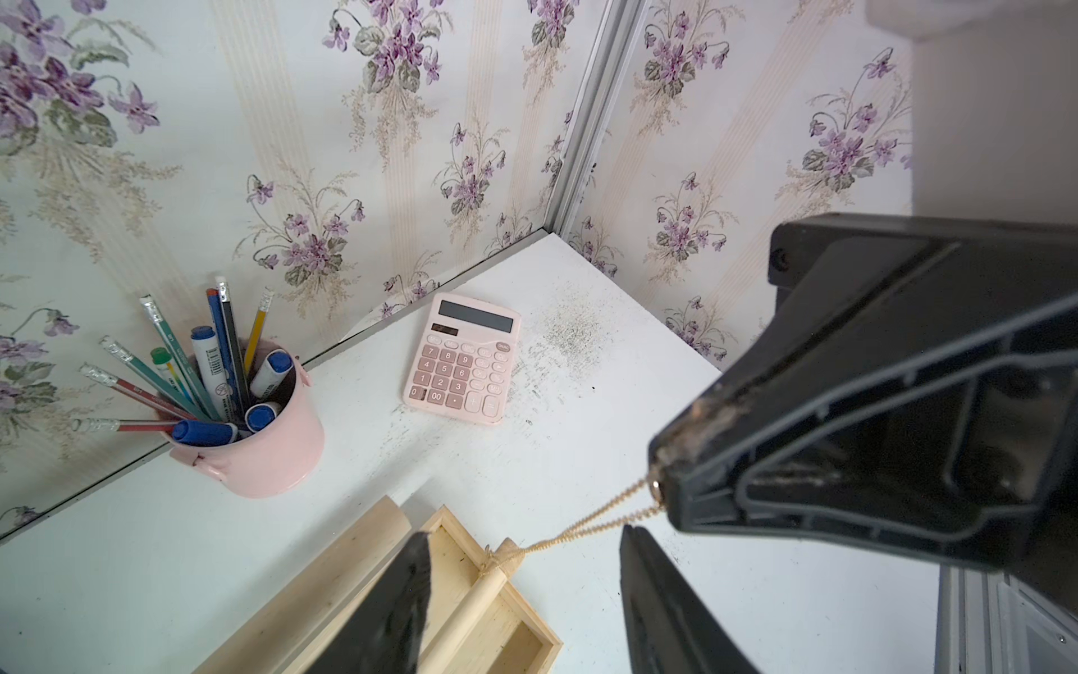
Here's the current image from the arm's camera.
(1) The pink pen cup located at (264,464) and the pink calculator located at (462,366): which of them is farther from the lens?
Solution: pink calculator
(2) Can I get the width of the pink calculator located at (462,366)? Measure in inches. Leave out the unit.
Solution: 4.6
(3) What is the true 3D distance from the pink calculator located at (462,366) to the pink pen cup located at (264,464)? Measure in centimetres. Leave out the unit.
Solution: 21.5
